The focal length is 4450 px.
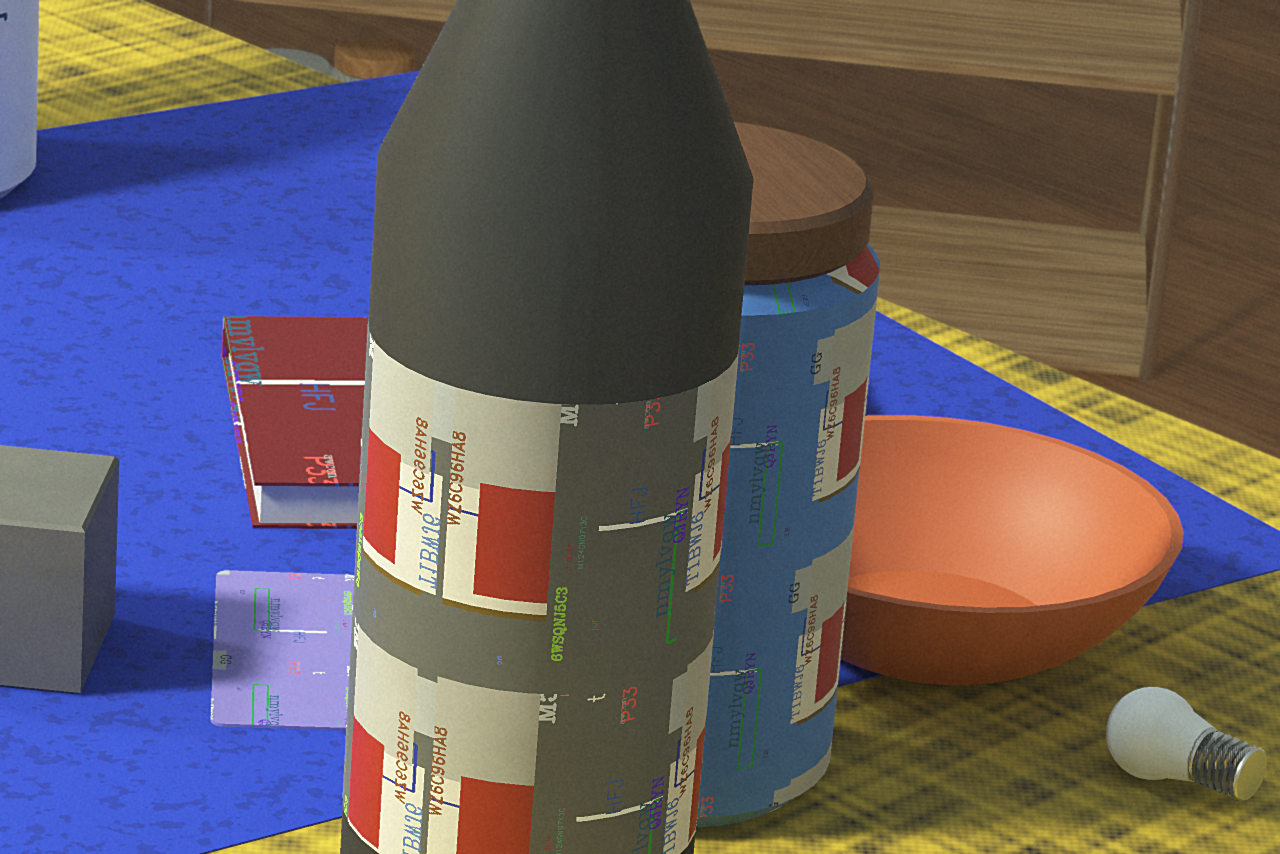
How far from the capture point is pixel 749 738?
102.3cm

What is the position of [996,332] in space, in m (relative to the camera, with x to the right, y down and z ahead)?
(0.251, -0.066, 3.131)

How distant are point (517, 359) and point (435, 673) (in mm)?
73

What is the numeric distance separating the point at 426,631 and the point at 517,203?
0.315 ft

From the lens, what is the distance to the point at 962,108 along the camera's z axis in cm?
360.0

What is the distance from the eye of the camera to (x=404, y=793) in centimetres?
92.0

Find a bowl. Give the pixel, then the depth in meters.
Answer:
[994,550], 1.168 meters

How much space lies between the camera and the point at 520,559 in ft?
2.921

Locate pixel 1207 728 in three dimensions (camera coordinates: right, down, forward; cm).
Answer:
(13.5, 7.2, 106.3)

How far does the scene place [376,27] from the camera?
12.075 ft

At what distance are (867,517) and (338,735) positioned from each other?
176mm

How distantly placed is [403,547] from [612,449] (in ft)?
0.166

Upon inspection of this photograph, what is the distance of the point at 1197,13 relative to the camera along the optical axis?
2.985 m

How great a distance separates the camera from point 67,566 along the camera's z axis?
3.478 ft

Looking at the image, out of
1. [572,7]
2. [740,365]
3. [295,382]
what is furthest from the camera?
[295,382]

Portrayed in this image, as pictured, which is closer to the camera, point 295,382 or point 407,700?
point 407,700

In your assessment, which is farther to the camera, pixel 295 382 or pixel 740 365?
pixel 295 382

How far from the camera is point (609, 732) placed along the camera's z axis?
2.984 ft
